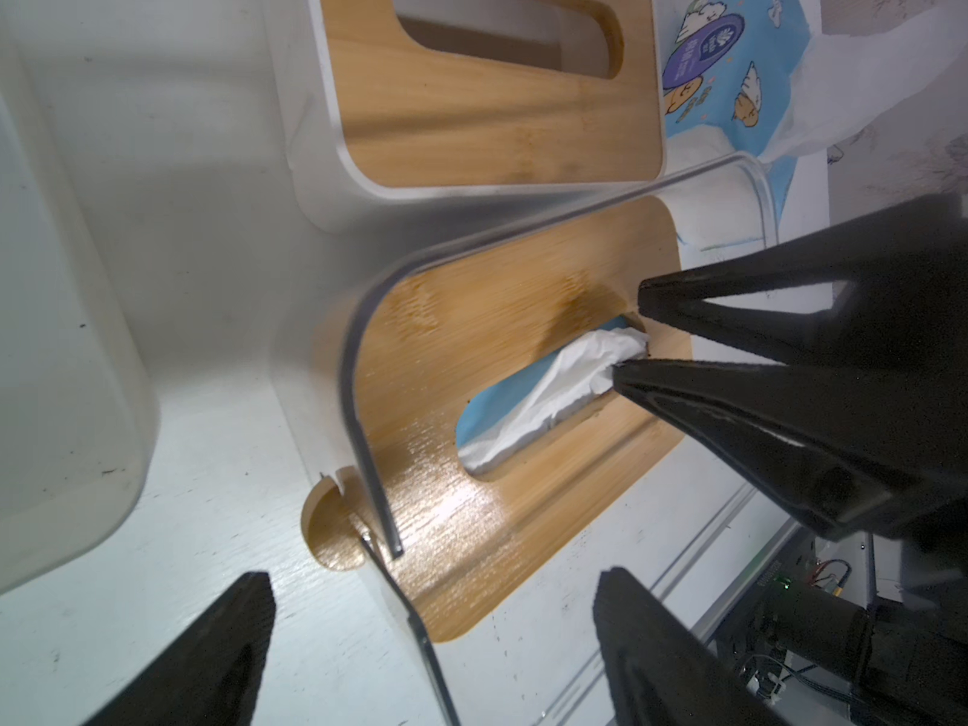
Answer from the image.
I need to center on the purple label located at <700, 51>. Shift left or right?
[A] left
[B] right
B

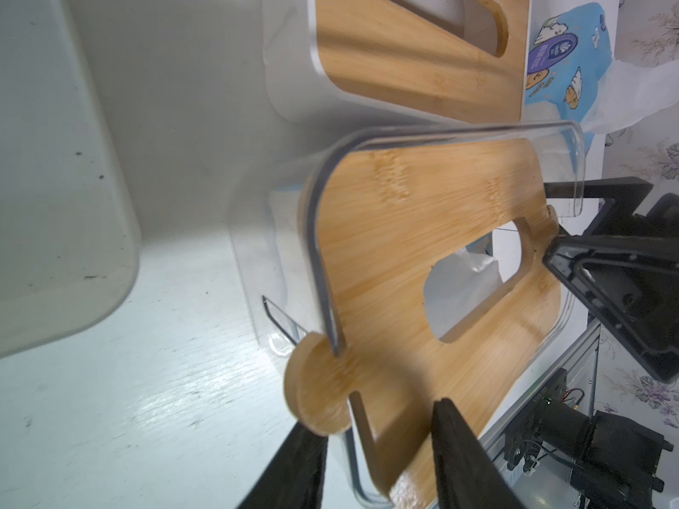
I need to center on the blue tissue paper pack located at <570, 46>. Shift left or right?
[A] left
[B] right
B

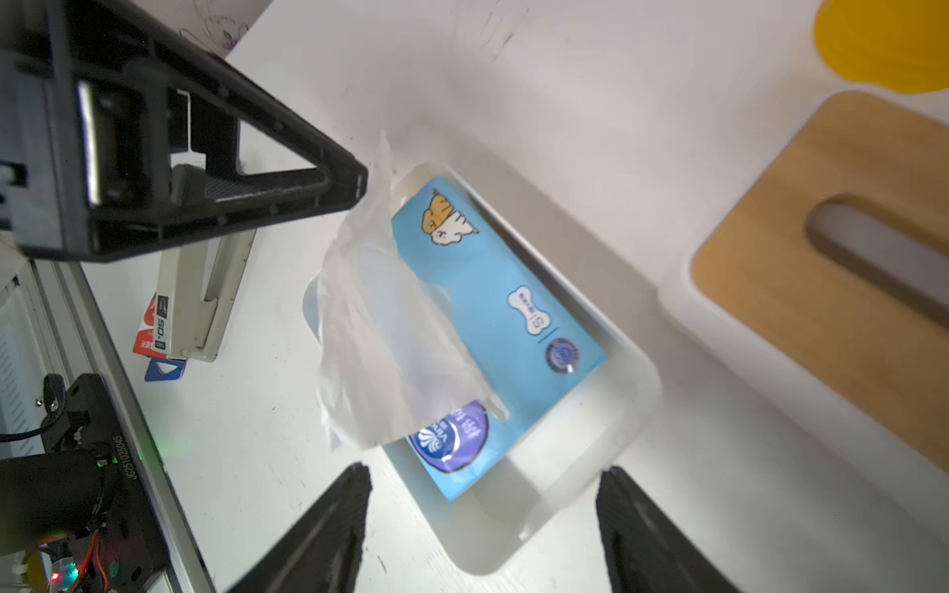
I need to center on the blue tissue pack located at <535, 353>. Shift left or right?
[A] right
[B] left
A

